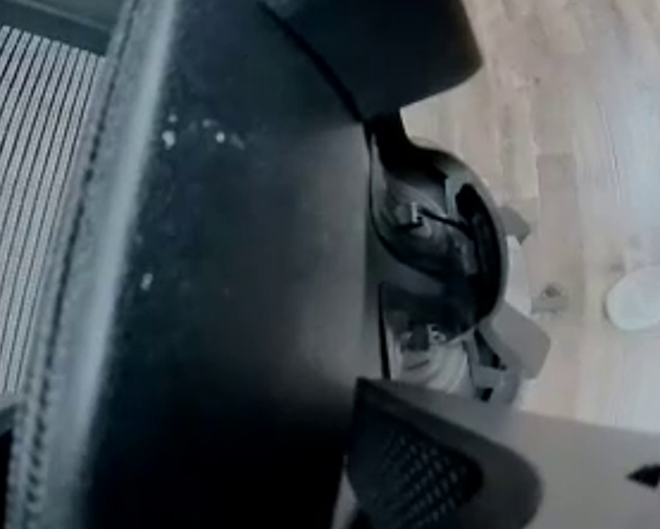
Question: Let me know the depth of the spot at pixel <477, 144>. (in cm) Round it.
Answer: approx. 102 cm

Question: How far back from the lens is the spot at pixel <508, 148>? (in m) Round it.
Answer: approx. 0.97 m

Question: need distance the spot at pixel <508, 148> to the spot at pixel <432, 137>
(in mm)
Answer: approx. 233 mm

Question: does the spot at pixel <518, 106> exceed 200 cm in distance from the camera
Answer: no

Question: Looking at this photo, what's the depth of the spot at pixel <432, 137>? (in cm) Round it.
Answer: approx. 110 cm

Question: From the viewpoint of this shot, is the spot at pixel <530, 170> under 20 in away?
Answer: no

